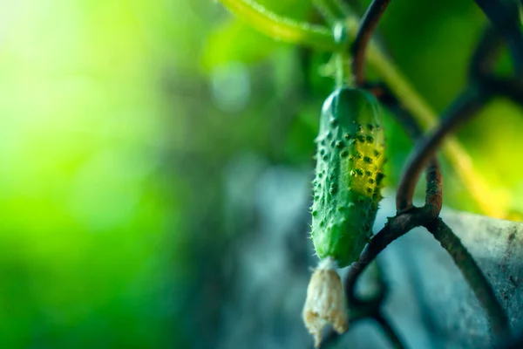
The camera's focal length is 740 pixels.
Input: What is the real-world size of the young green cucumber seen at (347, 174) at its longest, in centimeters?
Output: 6.7 centimeters
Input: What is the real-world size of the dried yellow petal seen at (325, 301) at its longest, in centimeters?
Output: 3.1 centimeters
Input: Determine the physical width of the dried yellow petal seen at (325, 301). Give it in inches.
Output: 0.5 inches
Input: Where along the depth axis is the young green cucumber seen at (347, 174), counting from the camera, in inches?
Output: 10.8 inches
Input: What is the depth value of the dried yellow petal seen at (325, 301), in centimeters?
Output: 25.4 centimeters
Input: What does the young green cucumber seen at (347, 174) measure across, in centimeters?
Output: 2.5 centimeters
